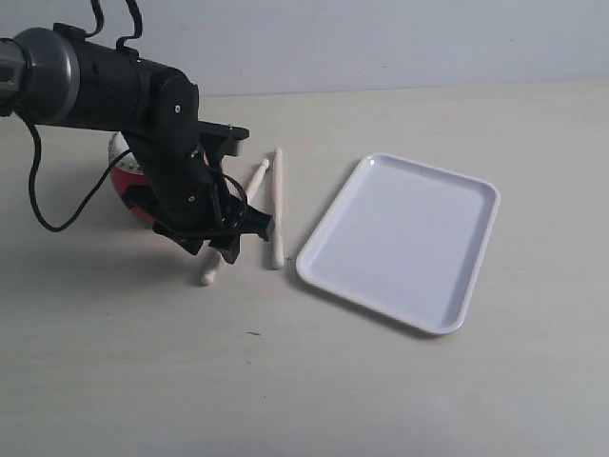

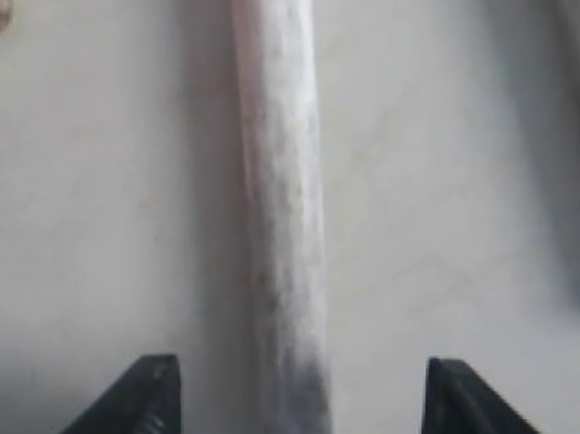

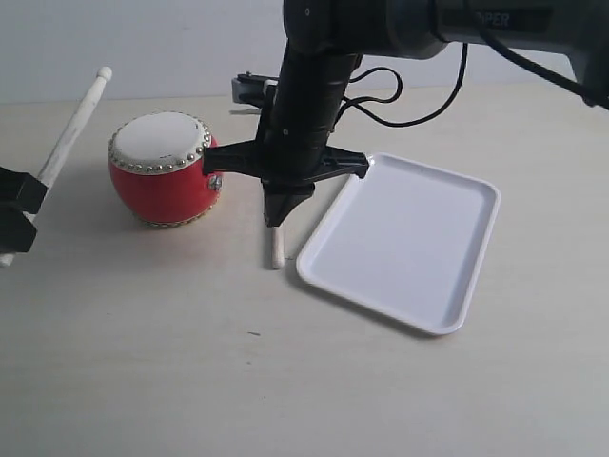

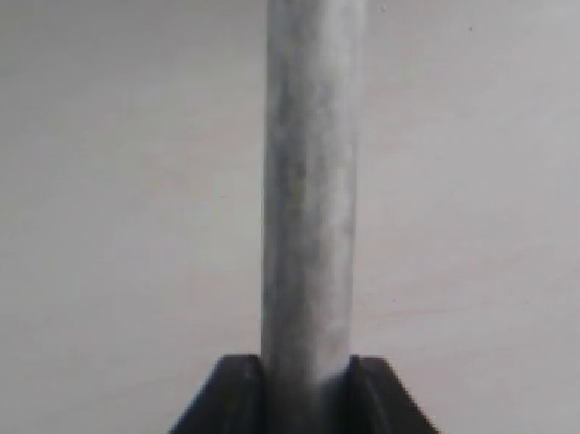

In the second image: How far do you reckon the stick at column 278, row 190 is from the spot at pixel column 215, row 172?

0.5 inches

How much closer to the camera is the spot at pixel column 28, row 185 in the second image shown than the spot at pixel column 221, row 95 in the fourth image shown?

5.7 inches

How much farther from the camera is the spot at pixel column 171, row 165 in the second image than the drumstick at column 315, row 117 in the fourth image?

1.3 inches

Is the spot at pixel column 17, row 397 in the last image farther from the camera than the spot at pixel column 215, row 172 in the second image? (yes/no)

yes

